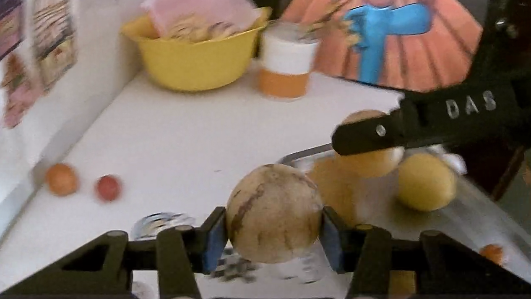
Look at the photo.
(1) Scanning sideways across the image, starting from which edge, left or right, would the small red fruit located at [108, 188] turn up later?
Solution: right
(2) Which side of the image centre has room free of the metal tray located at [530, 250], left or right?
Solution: left
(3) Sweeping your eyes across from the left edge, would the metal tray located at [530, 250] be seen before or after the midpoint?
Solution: after
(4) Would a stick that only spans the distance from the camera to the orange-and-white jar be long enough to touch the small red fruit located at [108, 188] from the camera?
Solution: yes
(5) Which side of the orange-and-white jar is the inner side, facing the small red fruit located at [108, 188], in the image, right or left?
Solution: left
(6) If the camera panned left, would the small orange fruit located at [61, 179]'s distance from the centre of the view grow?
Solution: no
